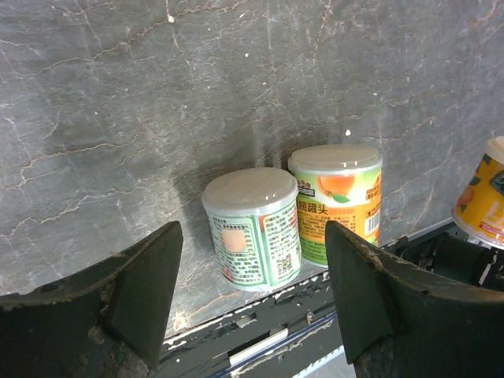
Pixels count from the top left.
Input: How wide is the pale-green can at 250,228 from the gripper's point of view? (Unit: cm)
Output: about 6.1 centimeters
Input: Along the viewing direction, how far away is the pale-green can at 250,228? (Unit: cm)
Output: about 19.6 centimeters
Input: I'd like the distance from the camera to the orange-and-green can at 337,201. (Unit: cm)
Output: about 22.9 centimeters
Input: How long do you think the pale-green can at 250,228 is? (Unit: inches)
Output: about 3.5 inches
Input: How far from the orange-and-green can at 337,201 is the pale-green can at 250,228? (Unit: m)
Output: about 0.074 meters
